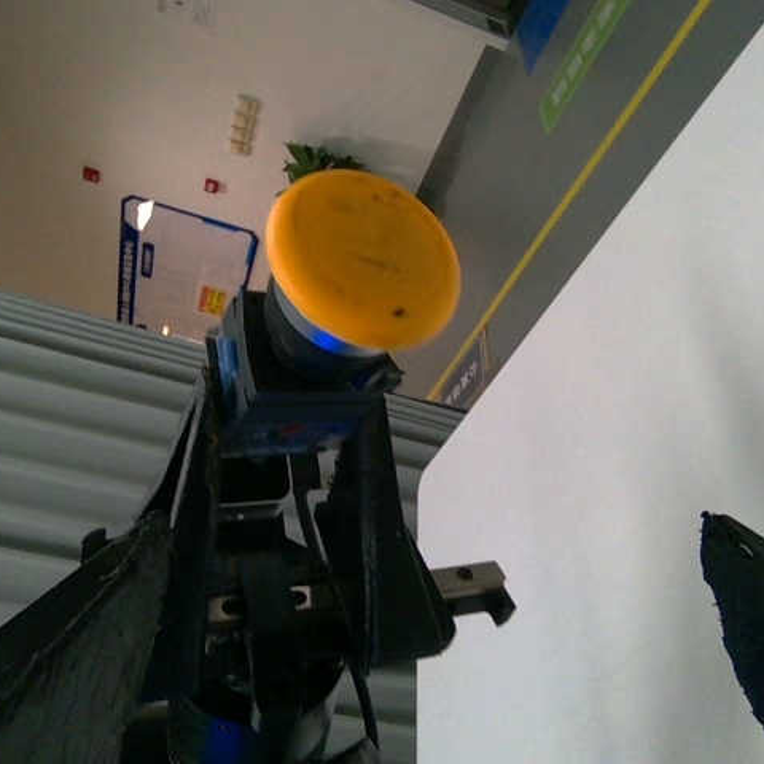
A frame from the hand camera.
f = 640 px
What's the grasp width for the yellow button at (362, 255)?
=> about 0.036 metres
